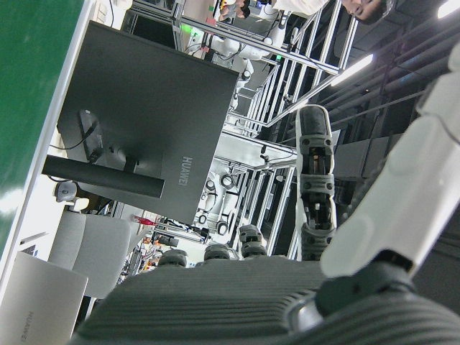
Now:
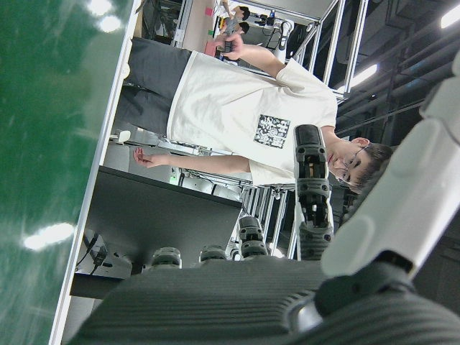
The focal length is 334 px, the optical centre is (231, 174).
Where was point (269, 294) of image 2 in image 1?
on the gripper
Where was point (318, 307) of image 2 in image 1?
on the gripper
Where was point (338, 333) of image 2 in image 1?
on the gripper
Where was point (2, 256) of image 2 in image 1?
out of view
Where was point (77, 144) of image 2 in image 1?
out of view
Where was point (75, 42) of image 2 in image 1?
out of view
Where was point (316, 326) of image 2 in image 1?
on the gripper
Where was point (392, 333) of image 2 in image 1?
on the gripper
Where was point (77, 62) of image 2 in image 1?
out of view
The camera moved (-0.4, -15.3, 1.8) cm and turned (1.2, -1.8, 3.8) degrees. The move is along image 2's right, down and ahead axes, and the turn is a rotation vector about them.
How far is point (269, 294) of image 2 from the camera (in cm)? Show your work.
In image 1: it moves with the camera, so can't triangulate
Depth ≈ 8.8 cm
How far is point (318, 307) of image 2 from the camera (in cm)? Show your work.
In image 1: it moves with the camera, so can't triangulate
Depth ≈ 8.2 cm
